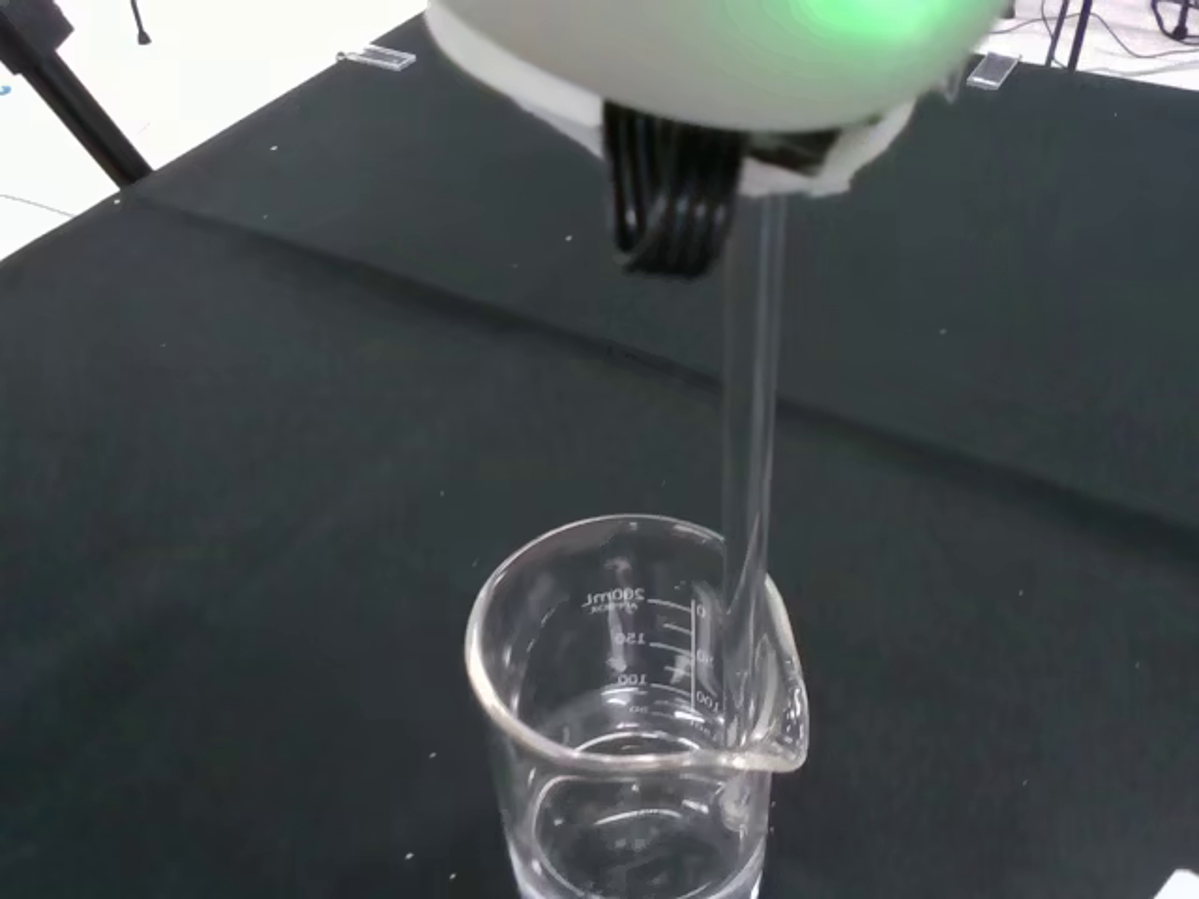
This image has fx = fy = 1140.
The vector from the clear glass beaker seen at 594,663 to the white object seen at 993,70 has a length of nineteen inches.
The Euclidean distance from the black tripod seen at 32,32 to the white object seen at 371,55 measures eight inches.
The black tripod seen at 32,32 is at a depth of twenty-two inches.
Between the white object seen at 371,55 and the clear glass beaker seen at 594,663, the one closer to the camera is the clear glass beaker.
